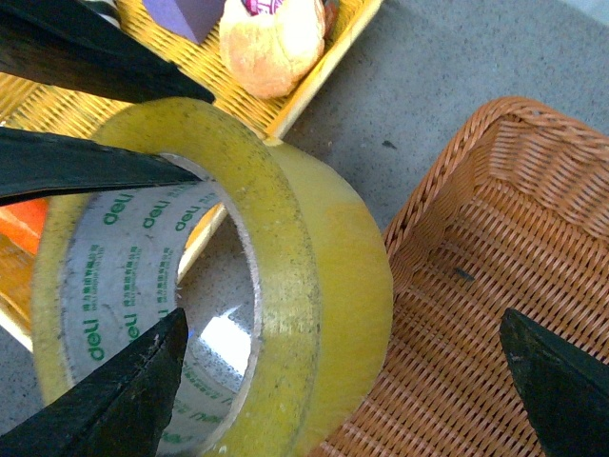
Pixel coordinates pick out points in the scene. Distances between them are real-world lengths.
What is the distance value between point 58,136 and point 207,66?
308 millimetres

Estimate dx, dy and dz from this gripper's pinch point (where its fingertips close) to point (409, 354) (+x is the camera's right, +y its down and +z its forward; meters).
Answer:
(0.070, 0.068, 0.180)

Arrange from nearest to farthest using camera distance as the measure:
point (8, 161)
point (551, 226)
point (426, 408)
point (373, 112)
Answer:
point (8, 161) < point (426, 408) < point (551, 226) < point (373, 112)

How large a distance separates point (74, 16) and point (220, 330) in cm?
25.5

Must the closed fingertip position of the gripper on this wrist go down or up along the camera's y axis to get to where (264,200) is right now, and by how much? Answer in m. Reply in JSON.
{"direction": "up", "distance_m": 0.030}

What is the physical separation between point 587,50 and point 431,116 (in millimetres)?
155

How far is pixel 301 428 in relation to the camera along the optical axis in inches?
3.06

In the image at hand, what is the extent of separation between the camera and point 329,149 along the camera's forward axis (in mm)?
335

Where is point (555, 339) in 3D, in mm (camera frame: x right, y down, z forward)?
(54, 23, 81)

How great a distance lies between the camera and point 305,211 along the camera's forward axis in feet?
0.275

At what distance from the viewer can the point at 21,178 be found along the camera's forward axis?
78 millimetres

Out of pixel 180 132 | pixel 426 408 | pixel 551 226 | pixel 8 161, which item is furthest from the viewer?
pixel 551 226

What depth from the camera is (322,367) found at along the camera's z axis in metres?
0.079

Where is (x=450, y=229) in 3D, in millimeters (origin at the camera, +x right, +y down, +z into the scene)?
(115, -3, 299)

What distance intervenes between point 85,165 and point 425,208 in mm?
209

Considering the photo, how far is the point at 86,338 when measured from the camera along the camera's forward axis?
0.417ft

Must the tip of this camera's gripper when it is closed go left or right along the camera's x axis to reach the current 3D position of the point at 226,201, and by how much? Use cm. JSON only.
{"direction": "left", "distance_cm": 2.7}

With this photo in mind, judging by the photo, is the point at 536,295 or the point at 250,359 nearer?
the point at 250,359

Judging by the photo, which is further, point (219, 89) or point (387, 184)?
point (219, 89)

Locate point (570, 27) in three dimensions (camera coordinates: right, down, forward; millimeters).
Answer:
(244, -189, 346)

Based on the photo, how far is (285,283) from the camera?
3.21 inches

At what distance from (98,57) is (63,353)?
0.091 m

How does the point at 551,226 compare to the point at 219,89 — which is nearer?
the point at 551,226

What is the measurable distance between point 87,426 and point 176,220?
0.088 meters

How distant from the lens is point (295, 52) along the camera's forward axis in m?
0.285

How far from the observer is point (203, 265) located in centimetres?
32.1

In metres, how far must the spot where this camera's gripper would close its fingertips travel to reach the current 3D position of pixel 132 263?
0.084
